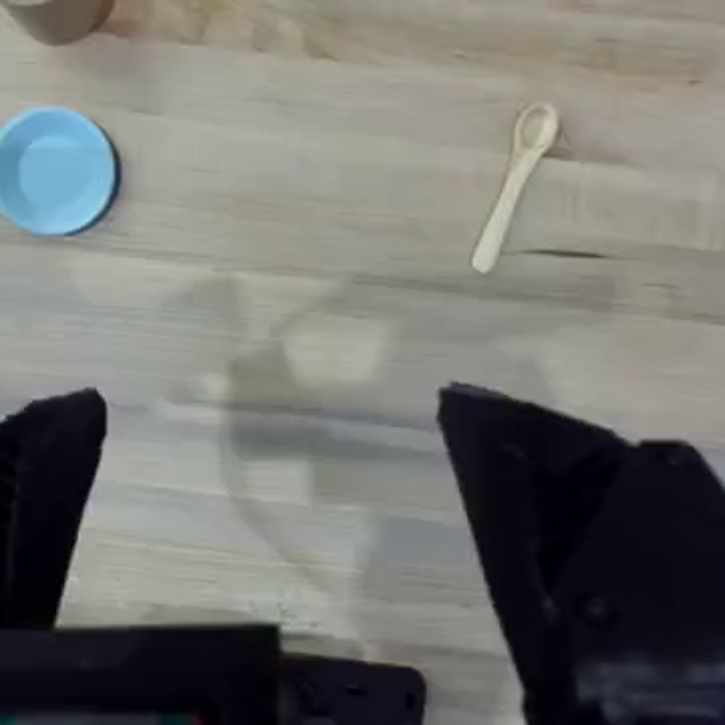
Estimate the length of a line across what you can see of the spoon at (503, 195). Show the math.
Physical size ≈ 11.1 cm
Opposite edges: (471, 264), (549, 102)
Apparent size = √((549 − 471)² + (264 − 102)²) = 180 px
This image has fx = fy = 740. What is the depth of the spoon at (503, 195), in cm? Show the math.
Depth = focal length × physical size / apparent size = 740 × 11.1 / 180 = 45.6 cm
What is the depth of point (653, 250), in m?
0.463
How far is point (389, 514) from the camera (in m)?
0.475
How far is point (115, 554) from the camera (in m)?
0.479
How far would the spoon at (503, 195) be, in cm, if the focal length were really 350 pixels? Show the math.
Depth = focal length × physical size / apparent size = 350 × 11.1 / 180 = 21.6 cm
